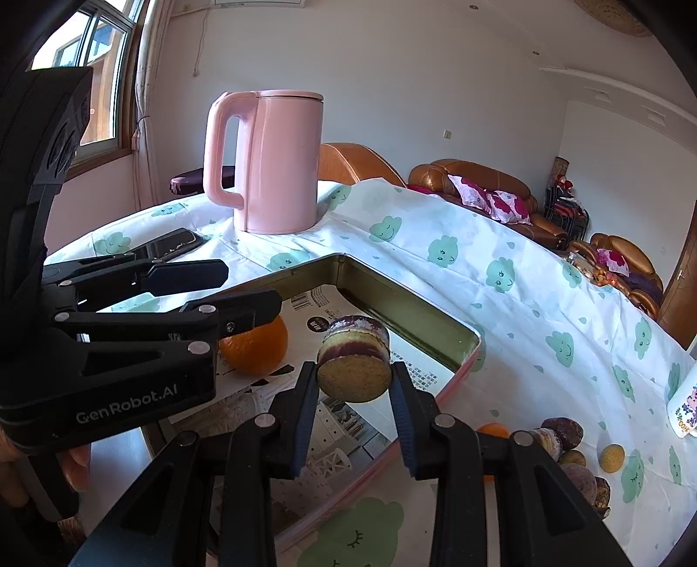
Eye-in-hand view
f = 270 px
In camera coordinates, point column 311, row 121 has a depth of 311 millimeters.
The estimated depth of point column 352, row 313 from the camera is 246 millimeters.
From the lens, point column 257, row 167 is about 320 millimeters away.
